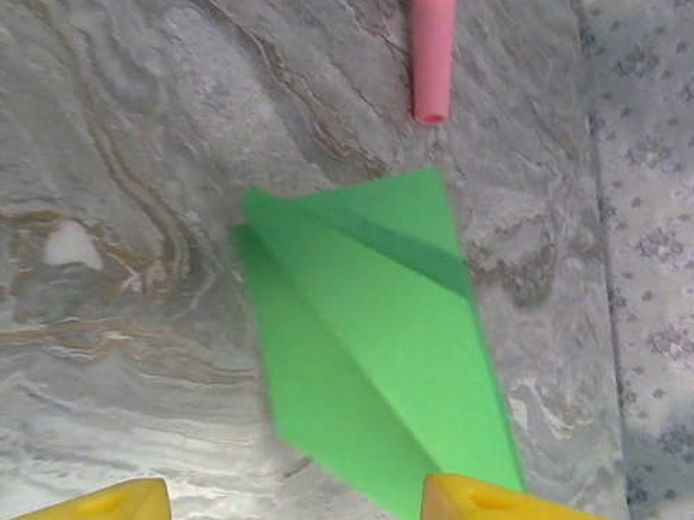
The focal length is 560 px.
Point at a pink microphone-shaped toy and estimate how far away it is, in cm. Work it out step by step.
Position in the image: (429, 44)
Edge pixels: (414, 39), (452, 39)
Apparent size = 452 - 414 = 38 px
True size ≈ 2.5 cm
Depth = focal length * true size / apparent size = 560 * 2.5 / 38 = 36.8 cm
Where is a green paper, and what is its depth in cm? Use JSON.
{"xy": [383, 387], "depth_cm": 22.1}
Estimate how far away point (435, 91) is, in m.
0.362
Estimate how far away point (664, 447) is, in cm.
64.3
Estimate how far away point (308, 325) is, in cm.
23.3
